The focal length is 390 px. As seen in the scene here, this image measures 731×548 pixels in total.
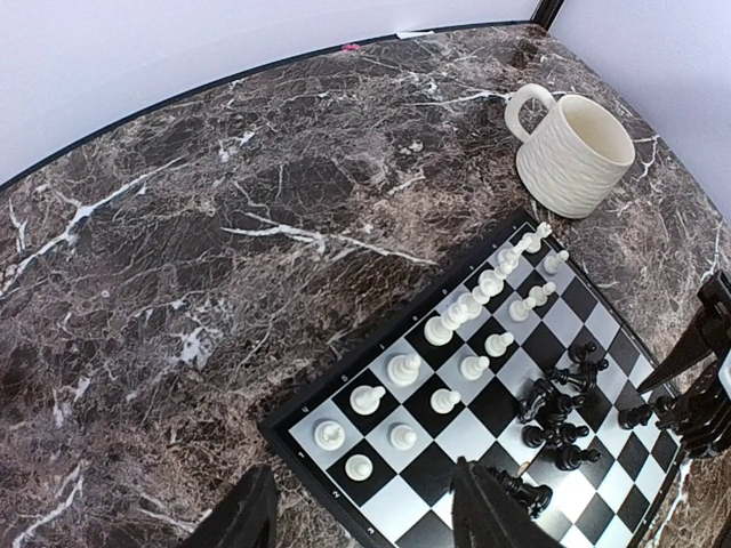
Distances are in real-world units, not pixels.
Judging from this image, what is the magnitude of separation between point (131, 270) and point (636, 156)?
0.61 metres

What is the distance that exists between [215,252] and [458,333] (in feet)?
0.61

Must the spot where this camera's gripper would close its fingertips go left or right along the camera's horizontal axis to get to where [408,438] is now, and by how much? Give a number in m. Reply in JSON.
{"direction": "right", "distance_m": 0.030}

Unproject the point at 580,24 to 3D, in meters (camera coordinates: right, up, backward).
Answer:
(0.426, 0.474, -0.550)

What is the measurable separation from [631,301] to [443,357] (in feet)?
0.74

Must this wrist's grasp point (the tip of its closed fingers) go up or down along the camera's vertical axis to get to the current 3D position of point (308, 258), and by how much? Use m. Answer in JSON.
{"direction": "up", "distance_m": 0.067}

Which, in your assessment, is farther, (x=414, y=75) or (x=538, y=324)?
(x=414, y=75)

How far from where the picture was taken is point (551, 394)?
0.24m

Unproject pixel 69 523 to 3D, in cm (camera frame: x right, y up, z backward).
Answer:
(-19.5, -16.9, -17.9)

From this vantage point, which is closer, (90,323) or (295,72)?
(90,323)

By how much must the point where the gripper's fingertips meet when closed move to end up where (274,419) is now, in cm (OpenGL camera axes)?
(-5.1, -3.3, -13.1)

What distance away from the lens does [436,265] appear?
0.30m

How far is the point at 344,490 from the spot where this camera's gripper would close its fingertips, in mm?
139

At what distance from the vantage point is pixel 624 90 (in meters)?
0.53

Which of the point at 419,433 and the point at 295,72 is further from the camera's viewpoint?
the point at 295,72

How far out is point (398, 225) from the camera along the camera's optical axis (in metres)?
0.32

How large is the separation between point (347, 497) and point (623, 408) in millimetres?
229

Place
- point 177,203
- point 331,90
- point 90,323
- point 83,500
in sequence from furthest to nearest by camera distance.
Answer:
point 331,90
point 177,203
point 90,323
point 83,500

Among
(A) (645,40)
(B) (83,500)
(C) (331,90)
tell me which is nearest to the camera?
(B) (83,500)

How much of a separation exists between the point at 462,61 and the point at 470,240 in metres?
0.28

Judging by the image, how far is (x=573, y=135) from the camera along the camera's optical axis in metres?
0.28

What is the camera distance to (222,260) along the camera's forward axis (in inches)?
11.02

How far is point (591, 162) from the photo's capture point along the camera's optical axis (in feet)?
0.94

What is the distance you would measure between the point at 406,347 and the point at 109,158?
1.015 feet

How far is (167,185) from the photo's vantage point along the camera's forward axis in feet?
0.98

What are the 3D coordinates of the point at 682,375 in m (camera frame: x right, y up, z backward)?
(0.336, -0.102, -0.296)

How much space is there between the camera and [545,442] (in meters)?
0.24
